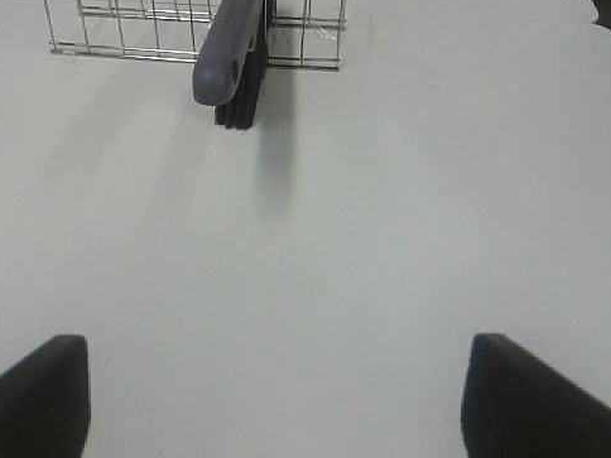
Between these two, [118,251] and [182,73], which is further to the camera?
[182,73]

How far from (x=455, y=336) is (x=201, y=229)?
204 millimetres

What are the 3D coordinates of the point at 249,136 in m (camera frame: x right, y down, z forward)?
(-0.051, -0.084, 0.569)

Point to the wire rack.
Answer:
(187, 3)

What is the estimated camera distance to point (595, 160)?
56.4cm

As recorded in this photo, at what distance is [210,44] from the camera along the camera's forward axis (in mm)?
428

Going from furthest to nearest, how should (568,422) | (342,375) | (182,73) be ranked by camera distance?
(182,73)
(342,375)
(568,422)

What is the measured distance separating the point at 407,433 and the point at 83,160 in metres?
0.346

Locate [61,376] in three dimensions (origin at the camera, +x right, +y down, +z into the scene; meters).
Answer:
(-0.040, 0.024, 0.104)

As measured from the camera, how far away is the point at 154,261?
18.34 inches

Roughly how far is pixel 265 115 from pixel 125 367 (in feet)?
0.925

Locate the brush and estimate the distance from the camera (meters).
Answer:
(231, 35), 0.445 meters

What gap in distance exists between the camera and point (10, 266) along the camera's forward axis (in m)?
0.457

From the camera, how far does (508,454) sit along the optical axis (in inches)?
4.19

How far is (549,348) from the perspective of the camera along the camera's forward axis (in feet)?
1.412

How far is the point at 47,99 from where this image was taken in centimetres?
59.6

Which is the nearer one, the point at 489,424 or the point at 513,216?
the point at 489,424

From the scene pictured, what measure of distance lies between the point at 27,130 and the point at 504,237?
42.2 centimetres

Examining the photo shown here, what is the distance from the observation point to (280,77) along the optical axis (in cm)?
63.4
